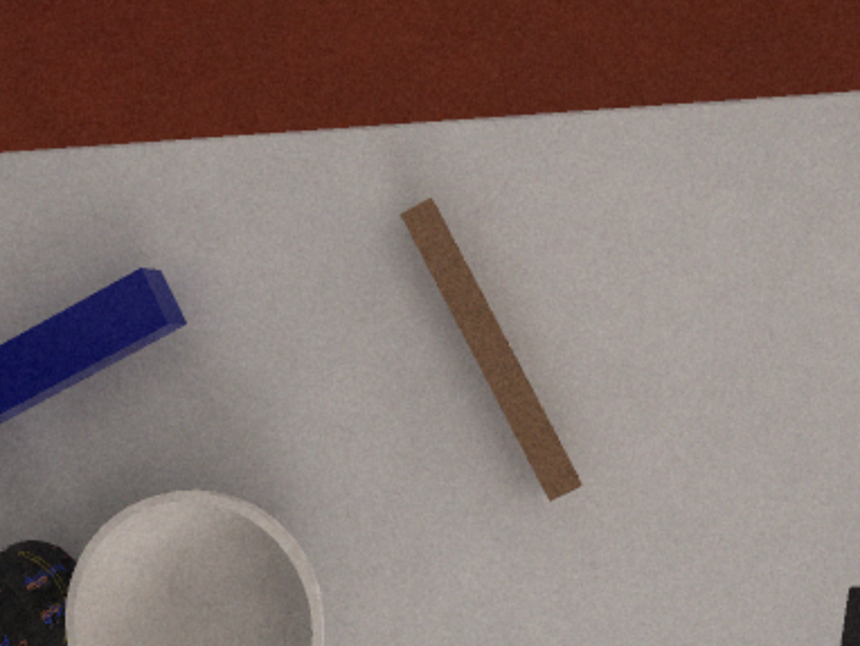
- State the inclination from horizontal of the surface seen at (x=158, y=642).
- approximately 53 degrees
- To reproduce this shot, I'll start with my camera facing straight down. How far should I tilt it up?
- approximately 5 degrees
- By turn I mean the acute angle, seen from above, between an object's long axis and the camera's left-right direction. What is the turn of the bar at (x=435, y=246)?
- approximately 63 degrees
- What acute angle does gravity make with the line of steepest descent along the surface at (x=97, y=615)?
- approximately 18 degrees
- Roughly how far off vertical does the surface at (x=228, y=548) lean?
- approximately 89 degrees
